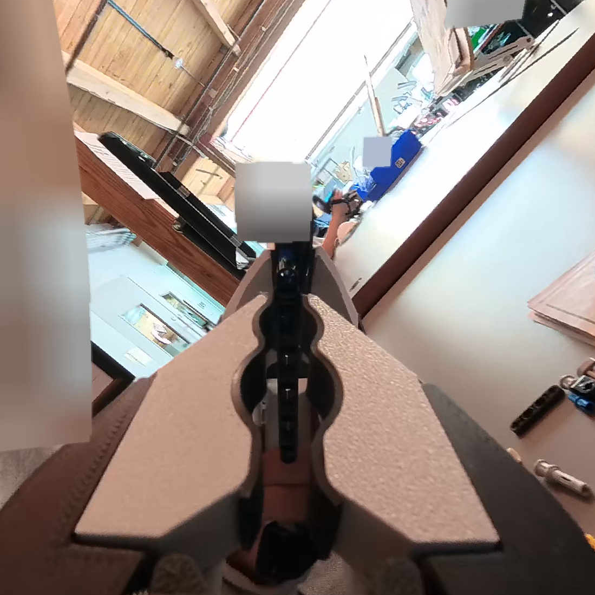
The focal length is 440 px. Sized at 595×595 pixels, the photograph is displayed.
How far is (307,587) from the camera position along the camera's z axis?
25.1cm

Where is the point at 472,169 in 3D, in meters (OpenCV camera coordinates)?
(0.252, -0.177, 0.654)

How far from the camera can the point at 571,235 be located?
0.33 m

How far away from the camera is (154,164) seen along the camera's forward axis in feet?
3.10

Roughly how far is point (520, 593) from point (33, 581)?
0.213 feet

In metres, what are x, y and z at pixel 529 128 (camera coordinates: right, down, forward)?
(0.322, -0.228, 0.637)

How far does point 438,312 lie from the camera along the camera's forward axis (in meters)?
0.43

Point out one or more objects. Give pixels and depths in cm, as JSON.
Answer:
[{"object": "black perforated beam", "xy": [285, 377], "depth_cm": 16.1}]

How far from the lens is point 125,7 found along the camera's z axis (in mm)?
4190

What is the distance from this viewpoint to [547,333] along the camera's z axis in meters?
0.26

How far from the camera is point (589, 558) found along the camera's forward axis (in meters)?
0.06

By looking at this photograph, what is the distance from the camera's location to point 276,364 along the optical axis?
6.34 inches
